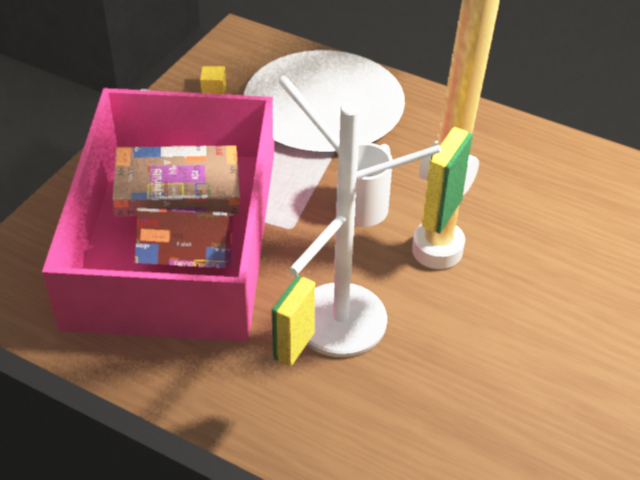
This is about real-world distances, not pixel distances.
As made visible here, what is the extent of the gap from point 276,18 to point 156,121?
60.69 inches

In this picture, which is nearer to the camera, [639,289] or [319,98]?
[639,289]

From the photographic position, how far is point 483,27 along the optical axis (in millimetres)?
1227

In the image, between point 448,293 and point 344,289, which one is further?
point 448,293

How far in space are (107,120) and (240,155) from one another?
0.216m

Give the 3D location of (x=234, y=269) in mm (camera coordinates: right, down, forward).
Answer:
(-123, 42, 1479)

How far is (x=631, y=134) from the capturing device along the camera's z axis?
271.7cm

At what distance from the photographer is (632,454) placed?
1.278m

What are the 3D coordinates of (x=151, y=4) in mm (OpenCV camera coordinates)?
(-453, -633, 2762)

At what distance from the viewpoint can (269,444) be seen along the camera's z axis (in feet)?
4.202

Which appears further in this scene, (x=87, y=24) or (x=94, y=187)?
(x=87, y=24)

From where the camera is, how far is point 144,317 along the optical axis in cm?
136.7

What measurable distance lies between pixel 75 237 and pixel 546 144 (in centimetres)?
77.1

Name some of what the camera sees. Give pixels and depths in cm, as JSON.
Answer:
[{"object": "book", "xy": [176, 179], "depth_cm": 148.4}]

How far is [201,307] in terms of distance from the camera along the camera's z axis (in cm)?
134.5

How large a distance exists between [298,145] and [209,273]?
0.290 m

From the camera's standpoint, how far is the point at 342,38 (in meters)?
3.001

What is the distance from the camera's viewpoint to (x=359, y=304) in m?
1.423
